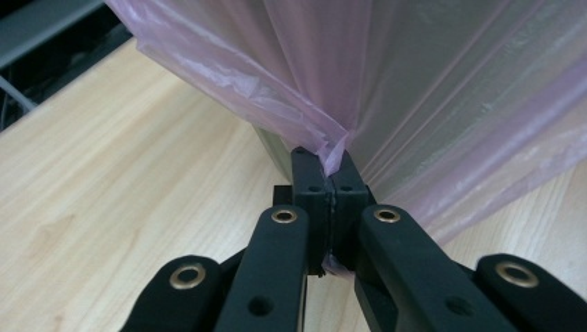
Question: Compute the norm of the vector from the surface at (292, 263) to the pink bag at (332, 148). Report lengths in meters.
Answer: Looks like 0.060 m.

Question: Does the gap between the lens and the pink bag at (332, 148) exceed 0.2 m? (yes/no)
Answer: No.

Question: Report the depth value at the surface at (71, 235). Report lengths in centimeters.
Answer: Depth: 21.9 cm.

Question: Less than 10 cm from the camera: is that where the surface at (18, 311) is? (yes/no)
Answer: No.

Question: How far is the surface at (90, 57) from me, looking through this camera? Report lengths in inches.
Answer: About 70.3 in from the camera.

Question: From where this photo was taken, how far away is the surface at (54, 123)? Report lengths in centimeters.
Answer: Its depth is about 31.1 cm.

